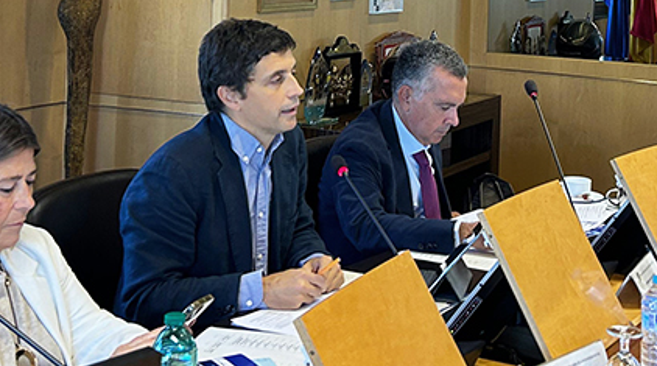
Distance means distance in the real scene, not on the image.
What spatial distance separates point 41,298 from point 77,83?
2103 millimetres

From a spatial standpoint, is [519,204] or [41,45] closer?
[519,204]

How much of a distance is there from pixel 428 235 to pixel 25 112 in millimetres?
1699

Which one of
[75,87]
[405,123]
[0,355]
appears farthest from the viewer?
[75,87]

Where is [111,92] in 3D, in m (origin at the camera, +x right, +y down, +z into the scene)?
(-0.77, -0.32, 4.38)

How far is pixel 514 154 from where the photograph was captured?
608 cm

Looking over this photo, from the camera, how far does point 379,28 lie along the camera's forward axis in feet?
16.8

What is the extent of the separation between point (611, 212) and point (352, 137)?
2.63 ft

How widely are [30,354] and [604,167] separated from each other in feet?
14.0

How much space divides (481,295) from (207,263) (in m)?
0.85

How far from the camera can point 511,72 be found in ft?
19.7

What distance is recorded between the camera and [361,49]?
5.02 metres

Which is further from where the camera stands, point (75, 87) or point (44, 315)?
point (75, 87)

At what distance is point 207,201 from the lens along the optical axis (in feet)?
8.80

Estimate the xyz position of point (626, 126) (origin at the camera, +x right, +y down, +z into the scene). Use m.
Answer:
(1.44, -0.27, 5.79)

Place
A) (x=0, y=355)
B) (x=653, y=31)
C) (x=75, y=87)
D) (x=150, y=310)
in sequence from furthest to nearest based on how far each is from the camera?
(x=653, y=31) > (x=75, y=87) > (x=150, y=310) > (x=0, y=355)

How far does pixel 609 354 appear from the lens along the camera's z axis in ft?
7.35

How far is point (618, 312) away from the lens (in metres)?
2.37

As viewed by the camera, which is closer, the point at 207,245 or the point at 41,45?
the point at 207,245

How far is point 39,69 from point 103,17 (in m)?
0.31

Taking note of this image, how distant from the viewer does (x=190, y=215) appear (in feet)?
8.69

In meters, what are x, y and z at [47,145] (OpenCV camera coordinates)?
(-0.96, -0.13, 4.24)

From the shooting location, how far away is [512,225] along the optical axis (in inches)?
82.8
